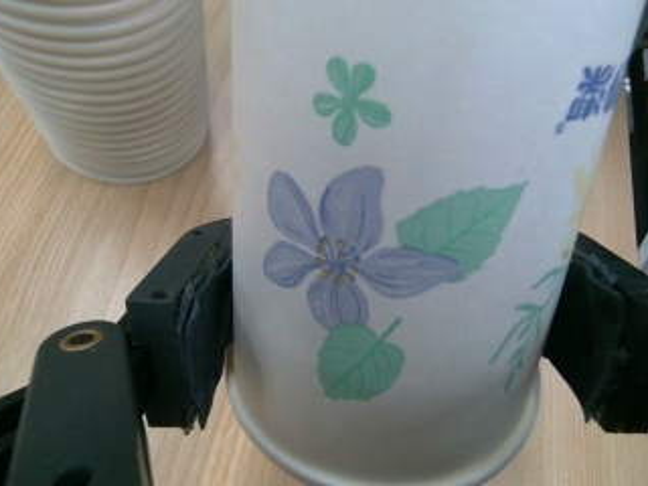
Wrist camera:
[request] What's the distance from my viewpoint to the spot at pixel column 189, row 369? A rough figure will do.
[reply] 3 inches
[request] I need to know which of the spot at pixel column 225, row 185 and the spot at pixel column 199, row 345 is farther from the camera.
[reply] the spot at pixel column 225, row 185
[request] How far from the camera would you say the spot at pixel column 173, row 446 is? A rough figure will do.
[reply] 6 inches
